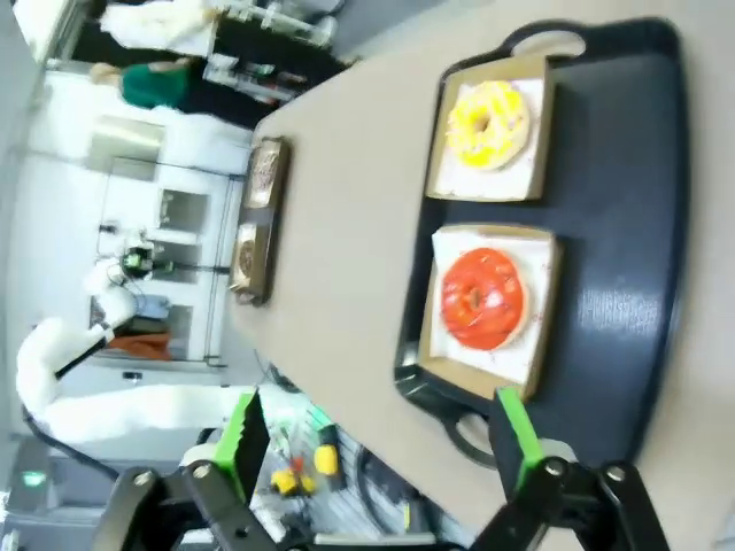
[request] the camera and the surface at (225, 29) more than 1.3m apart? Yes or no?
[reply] yes
